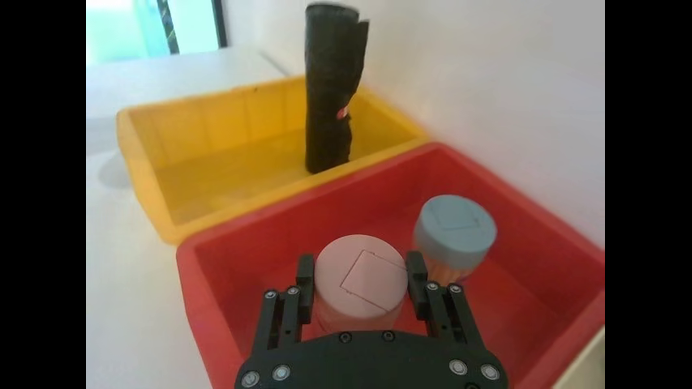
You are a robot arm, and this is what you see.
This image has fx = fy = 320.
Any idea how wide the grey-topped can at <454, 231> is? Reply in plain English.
The span of the grey-topped can at <454, 231> from edge to edge is 1.8 inches.

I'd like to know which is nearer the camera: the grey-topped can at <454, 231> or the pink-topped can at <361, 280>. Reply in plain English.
Of the grey-topped can at <454, 231> and the pink-topped can at <361, 280>, the shallower in depth is the pink-topped can.

